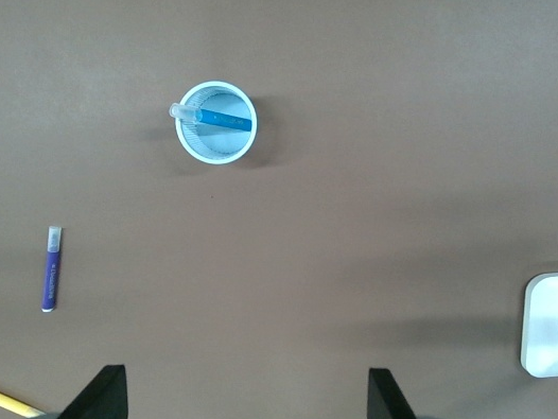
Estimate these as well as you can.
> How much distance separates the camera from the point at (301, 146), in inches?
22.1
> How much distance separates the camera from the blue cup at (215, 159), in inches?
18.5
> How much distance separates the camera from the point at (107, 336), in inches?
24.3
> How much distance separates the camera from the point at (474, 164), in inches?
22.3
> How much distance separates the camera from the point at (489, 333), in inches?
24.2
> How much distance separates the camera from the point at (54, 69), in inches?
21.4
